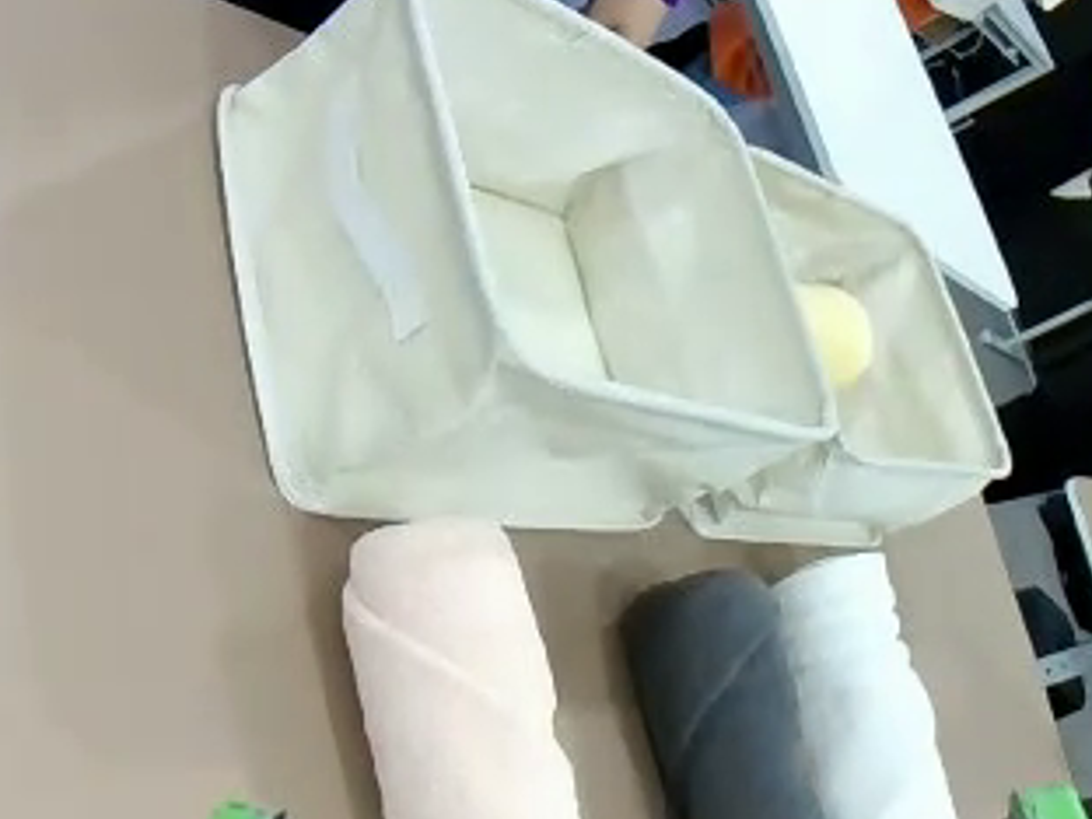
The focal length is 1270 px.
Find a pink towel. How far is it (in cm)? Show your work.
Location: (442, 635)
Edges: (387, 808), (568, 766)
Apparent size = sqrt((568 - 387)^2 + (808 - 766)^2) = 186 px
Physical size: about 7.4 cm
Depth = focal length * physical size / apparent size = 1270 * 7.4 / 186 = 50.5 cm
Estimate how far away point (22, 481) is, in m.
0.425
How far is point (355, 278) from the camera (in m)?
0.516
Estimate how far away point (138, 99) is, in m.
0.540
